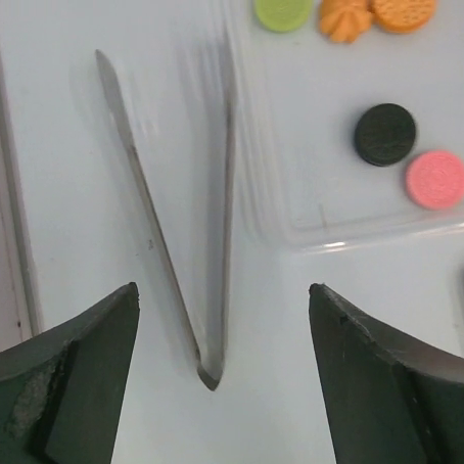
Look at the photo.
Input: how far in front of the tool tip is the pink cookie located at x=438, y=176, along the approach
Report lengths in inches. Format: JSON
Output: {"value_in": 5.7}
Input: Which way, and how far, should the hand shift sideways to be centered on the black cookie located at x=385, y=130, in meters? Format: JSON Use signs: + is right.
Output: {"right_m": 0.119}
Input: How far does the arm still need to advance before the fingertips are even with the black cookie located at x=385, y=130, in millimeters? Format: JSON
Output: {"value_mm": 172}
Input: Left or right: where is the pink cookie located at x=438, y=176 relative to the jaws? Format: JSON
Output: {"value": "right"}
